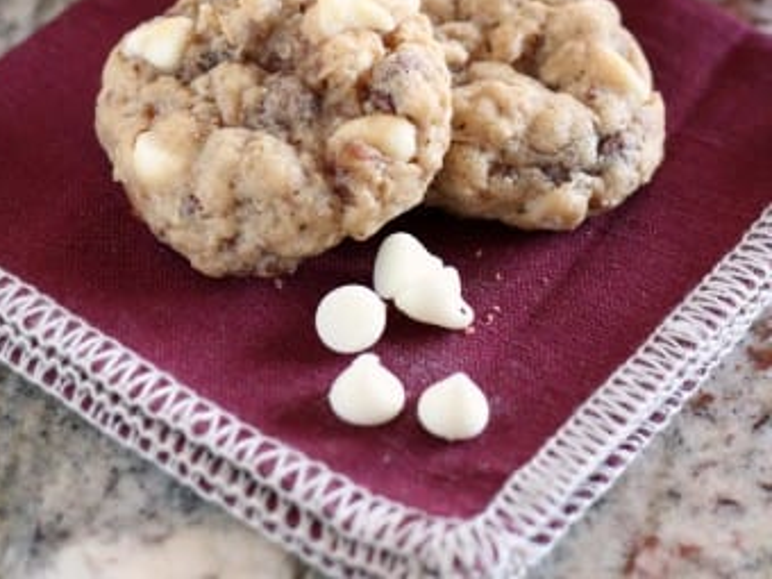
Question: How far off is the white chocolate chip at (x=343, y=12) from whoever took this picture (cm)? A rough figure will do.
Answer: around 52 centimeters

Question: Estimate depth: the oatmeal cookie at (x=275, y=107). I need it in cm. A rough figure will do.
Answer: around 52 centimeters

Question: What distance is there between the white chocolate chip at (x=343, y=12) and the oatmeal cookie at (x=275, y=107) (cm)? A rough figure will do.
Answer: around 2 centimeters

